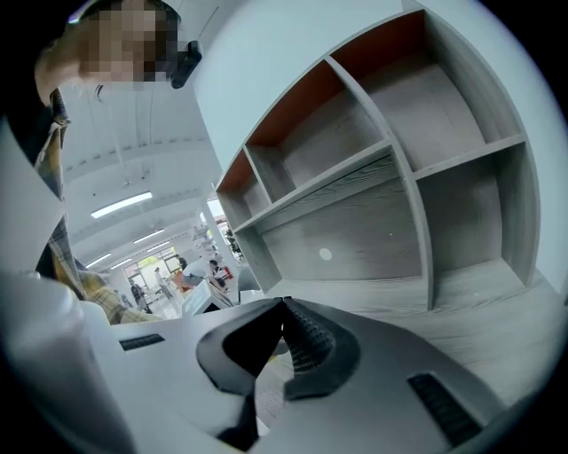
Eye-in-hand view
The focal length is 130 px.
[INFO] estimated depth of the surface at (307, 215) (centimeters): 46.5
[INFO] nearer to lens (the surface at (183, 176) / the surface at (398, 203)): surface at (398, 203)
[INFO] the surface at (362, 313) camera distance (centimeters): 28.0
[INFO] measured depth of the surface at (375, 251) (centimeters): 34.9
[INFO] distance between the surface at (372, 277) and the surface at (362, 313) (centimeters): 14.5
